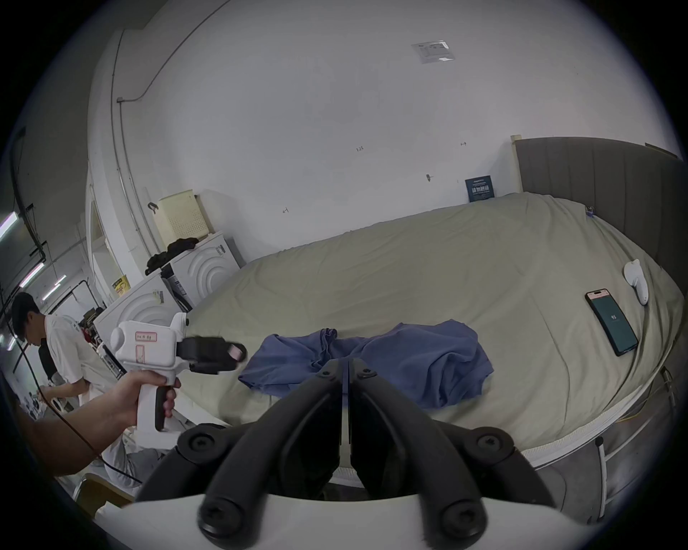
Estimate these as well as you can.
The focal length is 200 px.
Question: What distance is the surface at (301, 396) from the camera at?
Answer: 0.070 m

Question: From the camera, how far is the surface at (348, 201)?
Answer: 1.240 m

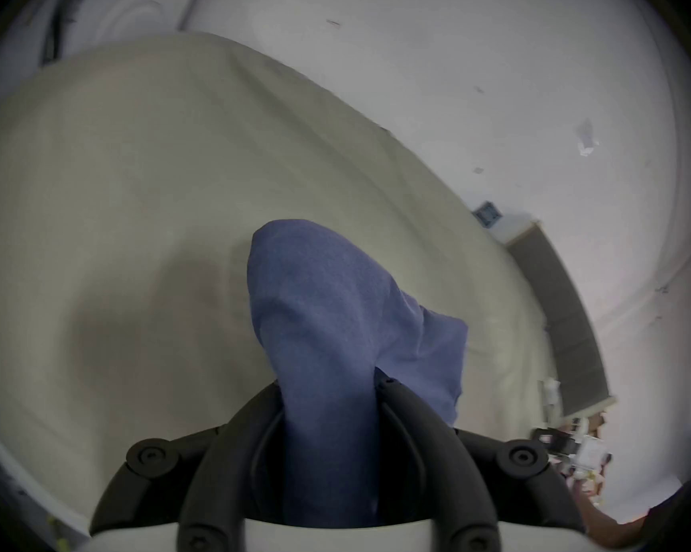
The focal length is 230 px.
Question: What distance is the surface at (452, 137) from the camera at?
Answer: 0.867 m

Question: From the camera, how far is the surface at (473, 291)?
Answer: 0.415 m

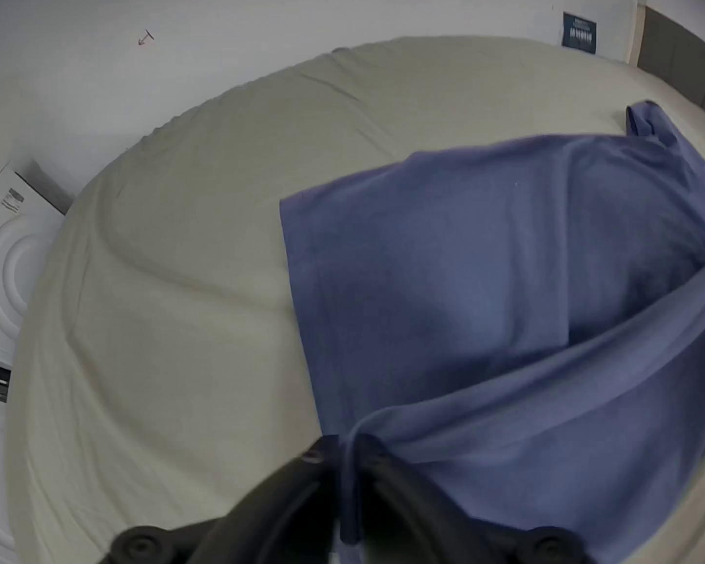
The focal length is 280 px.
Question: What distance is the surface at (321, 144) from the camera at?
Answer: 0.278 m

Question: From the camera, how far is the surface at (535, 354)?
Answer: 0.132 m

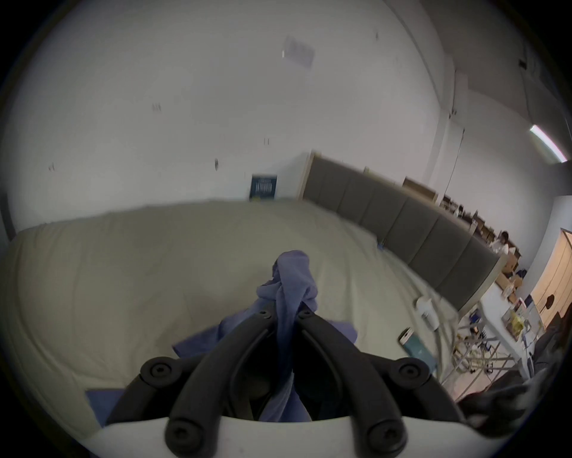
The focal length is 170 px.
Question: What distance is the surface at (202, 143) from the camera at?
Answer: 0.690 m

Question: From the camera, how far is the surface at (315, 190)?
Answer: 0.994 m

